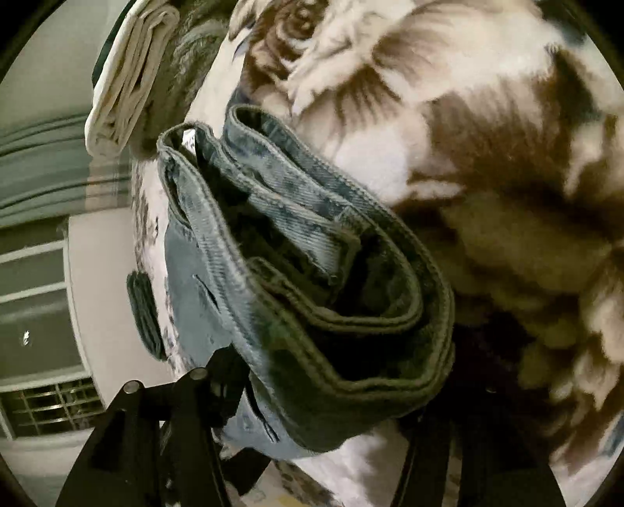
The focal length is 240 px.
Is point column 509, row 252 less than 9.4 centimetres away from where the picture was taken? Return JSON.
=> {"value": true}
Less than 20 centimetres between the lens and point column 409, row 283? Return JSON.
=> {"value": true}
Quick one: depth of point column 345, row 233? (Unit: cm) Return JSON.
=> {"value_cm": 8.7}
